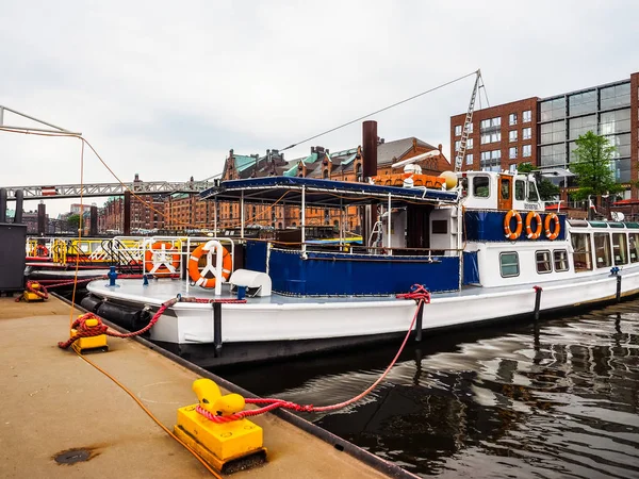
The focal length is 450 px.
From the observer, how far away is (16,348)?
730 centimetres

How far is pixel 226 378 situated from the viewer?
7988mm

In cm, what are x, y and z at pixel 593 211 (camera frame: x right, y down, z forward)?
(1307, -135, 2147)

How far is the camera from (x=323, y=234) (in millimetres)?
28562

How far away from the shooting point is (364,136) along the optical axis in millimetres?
13625

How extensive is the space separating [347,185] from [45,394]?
6.35 meters

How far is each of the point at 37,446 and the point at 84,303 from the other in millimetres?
7947

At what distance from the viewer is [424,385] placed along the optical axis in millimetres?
8086

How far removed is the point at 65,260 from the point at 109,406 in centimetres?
1630

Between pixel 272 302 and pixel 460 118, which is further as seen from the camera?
pixel 460 118

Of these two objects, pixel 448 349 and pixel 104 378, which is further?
pixel 448 349

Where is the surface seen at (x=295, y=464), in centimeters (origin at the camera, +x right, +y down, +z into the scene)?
(-19, 183, 365)

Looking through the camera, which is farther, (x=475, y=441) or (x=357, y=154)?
(x=357, y=154)

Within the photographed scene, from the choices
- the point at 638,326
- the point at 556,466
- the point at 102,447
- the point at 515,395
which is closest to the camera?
the point at 102,447

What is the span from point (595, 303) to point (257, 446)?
15100 mm

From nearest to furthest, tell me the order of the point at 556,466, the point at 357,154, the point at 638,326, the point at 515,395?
the point at 556,466 → the point at 515,395 → the point at 638,326 → the point at 357,154

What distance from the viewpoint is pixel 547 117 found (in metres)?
68.6

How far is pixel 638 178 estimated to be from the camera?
56.4 m

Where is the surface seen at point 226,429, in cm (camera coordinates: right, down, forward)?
(-77, 158, 374)

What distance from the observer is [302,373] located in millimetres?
8445

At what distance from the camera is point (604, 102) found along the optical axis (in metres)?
63.3

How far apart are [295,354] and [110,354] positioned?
10.8ft

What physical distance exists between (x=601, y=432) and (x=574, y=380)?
7.50ft
